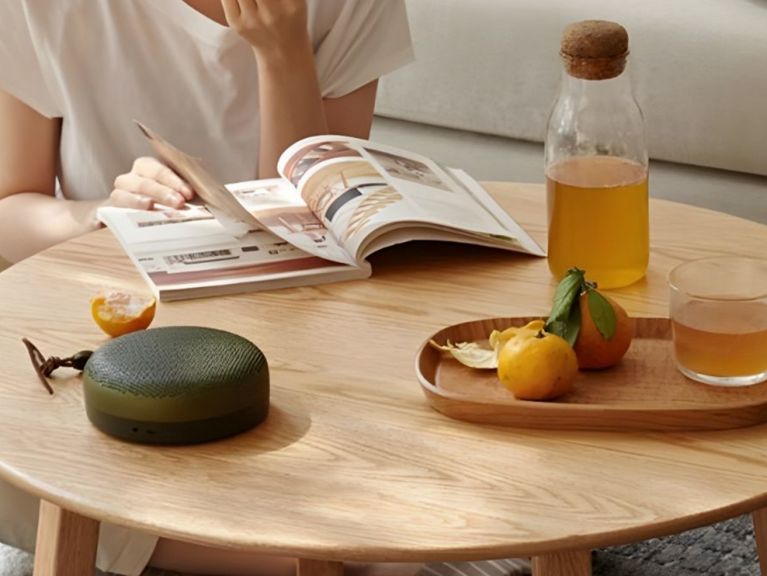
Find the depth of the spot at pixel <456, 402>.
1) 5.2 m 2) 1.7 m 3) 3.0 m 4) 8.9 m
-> 2
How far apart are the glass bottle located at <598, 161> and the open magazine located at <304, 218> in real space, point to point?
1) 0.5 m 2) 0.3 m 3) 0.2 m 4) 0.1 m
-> 2
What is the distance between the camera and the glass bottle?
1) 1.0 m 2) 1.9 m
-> 2
